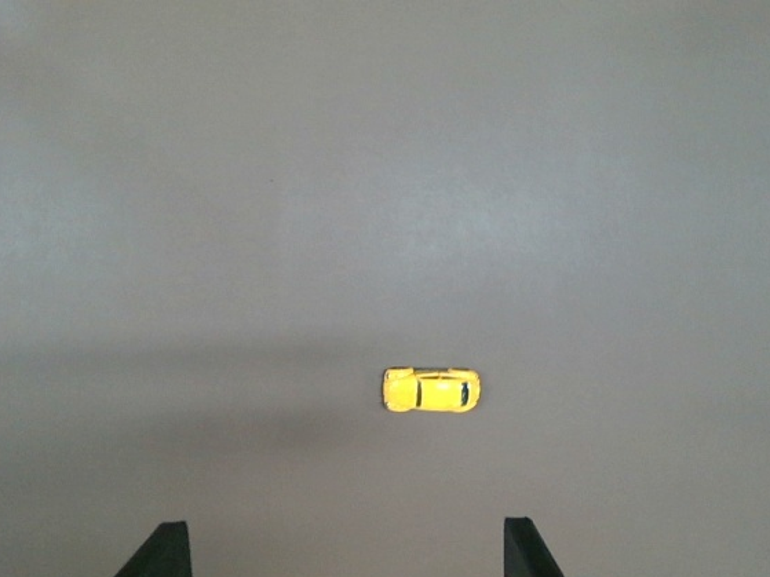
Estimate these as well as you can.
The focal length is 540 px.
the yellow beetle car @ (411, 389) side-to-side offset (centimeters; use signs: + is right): +4
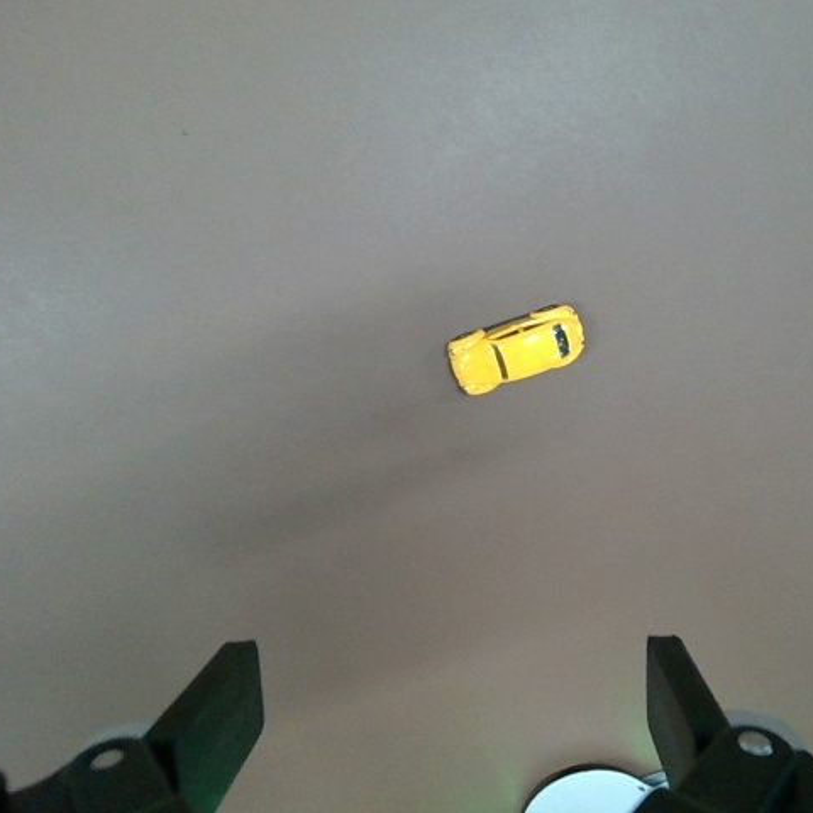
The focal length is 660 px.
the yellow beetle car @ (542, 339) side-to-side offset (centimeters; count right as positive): +5
